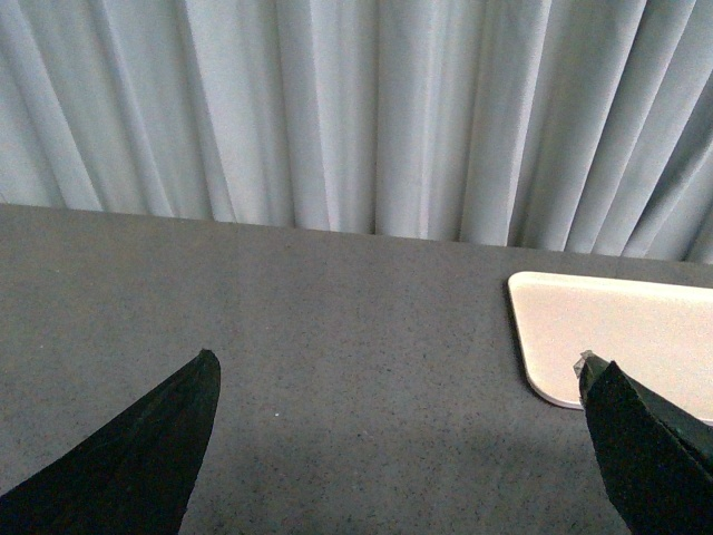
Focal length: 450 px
(1) Need to know how much deeper pixel [116, 75] is than pixel [640, 122].
A: 174 mm
B: 82 mm
Solution: B: 82 mm
(2) From where this photo was taken, how far away is the pale grey pleated curtain @ [335, 112]?
A: 1153 mm
B: 618 mm
C: 331 mm
Solution: B: 618 mm
(3) Depth estimate for pixel [501, 353], please.
A: 3553 mm
B: 1804 mm
C: 916 mm
D: 465 mm
Solution: D: 465 mm
(4) Of pixel [310, 106] and pixel [389, 451], which one is farther from the camera?
A: pixel [389, 451]
B: pixel [310, 106]
Solution: B: pixel [310, 106]
(5) Depth reading at pixel [517, 368]?
A: 152 mm
B: 260 mm
C: 446 mm
D: 89 mm
Solution: C: 446 mm
